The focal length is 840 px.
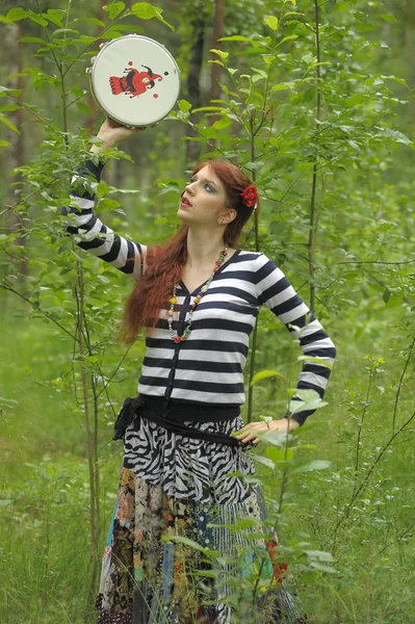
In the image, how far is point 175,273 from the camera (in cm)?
317

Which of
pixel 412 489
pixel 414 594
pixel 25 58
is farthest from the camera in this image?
pixel 25 58

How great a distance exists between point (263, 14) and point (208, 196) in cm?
502

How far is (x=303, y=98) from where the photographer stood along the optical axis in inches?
141

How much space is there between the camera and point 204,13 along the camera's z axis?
7.46m

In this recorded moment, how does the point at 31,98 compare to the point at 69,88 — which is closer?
the point at 69,88

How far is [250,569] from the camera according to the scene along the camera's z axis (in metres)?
2.42

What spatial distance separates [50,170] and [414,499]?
2125 millimetres

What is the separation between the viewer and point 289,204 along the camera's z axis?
362 cm

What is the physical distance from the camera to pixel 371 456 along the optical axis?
3.43 m

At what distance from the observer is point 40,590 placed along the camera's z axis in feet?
11.4

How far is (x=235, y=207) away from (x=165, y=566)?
135 centimetres

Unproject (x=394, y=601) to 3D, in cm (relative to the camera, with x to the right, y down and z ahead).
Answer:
(64, 99, 287)

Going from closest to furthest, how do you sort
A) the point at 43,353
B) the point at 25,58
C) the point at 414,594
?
the point at 414,594
the point at 43,353
the point at 25,58

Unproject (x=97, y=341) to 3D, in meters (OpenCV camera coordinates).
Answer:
(-0.49, 0.13, 3.75)

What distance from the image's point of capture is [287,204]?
3.52m

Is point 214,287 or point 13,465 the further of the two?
point 13,465

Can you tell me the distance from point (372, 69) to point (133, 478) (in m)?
10.4

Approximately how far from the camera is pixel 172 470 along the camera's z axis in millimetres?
3021

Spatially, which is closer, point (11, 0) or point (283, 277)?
point (283, 277)

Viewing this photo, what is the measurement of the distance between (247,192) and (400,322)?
104 centimetres

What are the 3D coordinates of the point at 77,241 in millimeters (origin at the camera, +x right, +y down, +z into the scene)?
(-450, -243, 2912)

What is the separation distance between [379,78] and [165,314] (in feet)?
4.66
